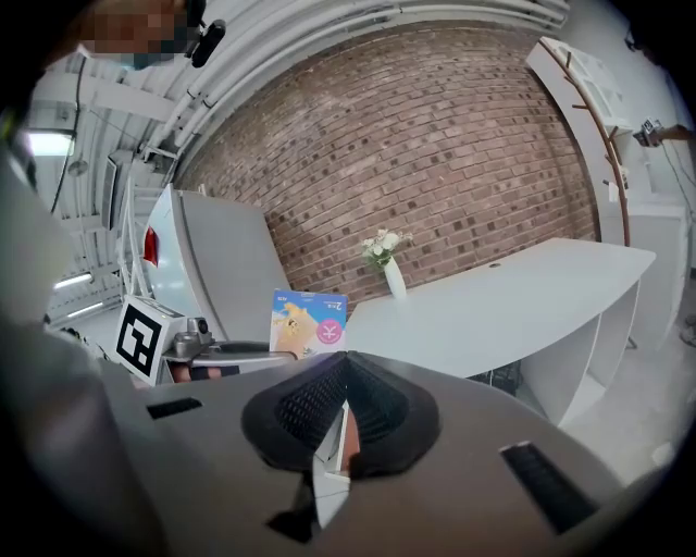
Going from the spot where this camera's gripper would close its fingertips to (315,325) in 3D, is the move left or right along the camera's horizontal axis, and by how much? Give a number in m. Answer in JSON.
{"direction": "left", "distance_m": 0.032}

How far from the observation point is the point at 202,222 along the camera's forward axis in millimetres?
501

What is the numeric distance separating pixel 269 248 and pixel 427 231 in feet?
2.759

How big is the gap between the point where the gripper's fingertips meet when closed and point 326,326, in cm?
8.6

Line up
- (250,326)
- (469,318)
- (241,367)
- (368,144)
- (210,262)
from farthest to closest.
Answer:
(368,144)
(250,326)
(210,262)
(469,318)
(241,367)

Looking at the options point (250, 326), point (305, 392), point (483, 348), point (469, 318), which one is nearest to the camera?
point (305, 392)

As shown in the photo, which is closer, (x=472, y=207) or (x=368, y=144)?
(x=472, y=207)

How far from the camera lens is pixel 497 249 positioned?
66.5 cm

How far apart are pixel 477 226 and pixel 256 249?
111.0 centimetres

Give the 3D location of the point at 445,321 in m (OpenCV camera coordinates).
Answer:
(0.286, 0.135, 0.442)

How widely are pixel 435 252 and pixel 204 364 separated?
0.874m

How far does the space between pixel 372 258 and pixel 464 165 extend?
661 mm

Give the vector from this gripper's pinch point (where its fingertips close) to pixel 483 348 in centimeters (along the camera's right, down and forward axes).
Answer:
(29.6, 10.4, 17.4)

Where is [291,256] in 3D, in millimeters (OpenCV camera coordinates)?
(-346, -120, 961)

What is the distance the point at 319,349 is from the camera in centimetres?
18.4

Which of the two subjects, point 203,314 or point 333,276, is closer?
point 203,314

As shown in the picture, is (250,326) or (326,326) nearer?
(326,326)

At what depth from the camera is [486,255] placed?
2.254 feet

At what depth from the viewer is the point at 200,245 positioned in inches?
18.84

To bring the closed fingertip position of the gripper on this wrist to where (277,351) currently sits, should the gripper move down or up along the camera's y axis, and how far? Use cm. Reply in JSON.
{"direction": "down", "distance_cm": 3.1}

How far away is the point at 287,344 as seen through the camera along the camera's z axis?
17.4 centimetres

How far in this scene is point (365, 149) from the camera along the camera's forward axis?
0.721 meters

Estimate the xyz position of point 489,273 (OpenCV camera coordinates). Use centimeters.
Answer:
(60.6, -1.0, 58.5)

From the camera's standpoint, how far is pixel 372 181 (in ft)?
2.471

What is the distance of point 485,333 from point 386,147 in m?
0.880

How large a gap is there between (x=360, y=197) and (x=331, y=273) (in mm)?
437

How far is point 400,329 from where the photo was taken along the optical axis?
50.9 cm
